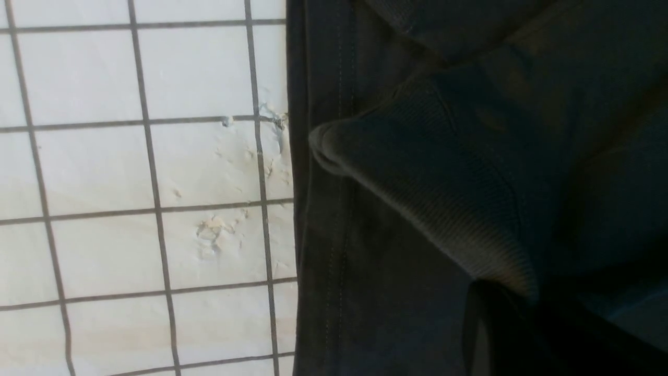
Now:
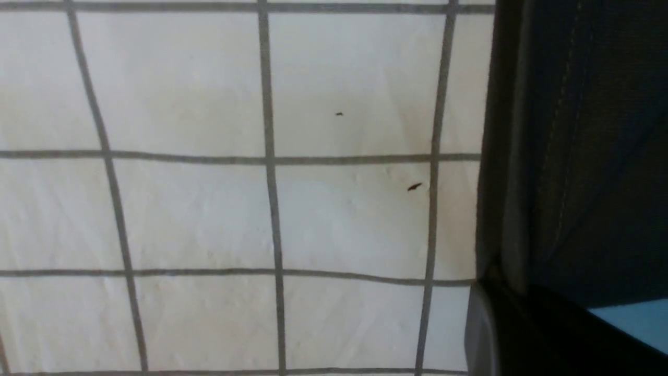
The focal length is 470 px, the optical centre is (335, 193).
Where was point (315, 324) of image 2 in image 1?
out of view
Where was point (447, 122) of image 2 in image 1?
out of view
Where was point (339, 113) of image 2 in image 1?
out of view
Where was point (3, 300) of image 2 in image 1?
out of view
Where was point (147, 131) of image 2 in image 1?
out of view
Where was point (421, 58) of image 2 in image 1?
out of view
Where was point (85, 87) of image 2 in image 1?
out of view
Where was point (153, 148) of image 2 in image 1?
out of view
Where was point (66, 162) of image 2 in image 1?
out of view
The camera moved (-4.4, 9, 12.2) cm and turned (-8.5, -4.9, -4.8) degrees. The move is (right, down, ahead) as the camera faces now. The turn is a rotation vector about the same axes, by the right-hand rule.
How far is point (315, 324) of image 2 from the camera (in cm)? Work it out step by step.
Same point in image 1: out of view, so can't triangulate
Depth by eye ≈ 16.0 cm
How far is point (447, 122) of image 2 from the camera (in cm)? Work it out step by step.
Same point in image 1: out of view, so can't triangulate
Depth by eye ≈ 13.5 cm
